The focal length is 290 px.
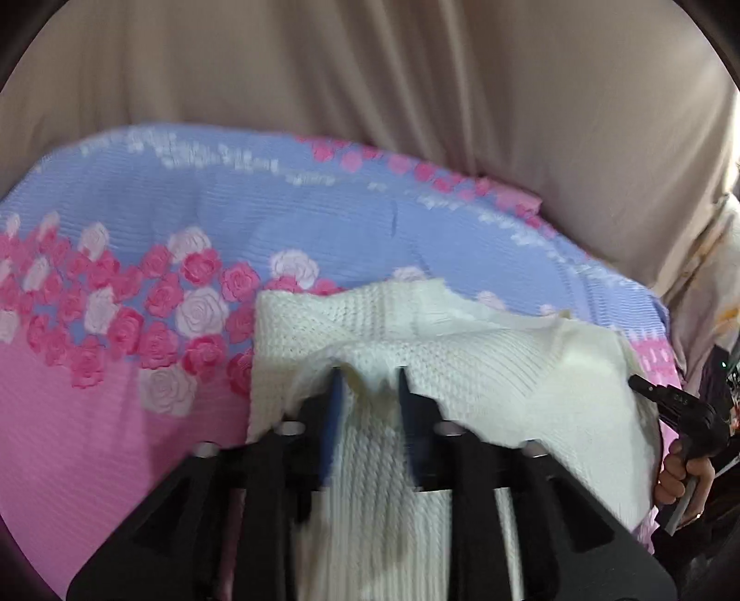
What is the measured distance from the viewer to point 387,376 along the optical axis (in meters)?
0.128

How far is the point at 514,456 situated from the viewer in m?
0.066

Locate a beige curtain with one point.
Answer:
(370, 70)

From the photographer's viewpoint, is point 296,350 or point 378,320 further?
point 378,320

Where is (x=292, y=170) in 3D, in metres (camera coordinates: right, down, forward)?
(-0.087, -0.152, 0.294)

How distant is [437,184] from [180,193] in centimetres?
34.3

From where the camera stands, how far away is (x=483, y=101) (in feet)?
0.983

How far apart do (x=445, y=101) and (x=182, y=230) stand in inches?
14.31

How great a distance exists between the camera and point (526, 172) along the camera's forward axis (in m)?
0.388

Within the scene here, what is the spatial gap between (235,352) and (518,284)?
30.6 cm

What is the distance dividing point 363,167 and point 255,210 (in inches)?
7.59

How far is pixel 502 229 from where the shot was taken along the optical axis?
1.126ft

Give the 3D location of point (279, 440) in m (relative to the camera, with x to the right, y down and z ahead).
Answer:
(-0.026, 0.040, 0.073)

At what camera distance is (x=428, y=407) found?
93mm

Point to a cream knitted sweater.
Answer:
[463, 370]

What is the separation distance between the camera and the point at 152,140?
22.3 cm

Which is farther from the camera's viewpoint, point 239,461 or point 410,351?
point 410,351

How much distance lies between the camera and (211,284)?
7.12 inches

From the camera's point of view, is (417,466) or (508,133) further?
(508,133)
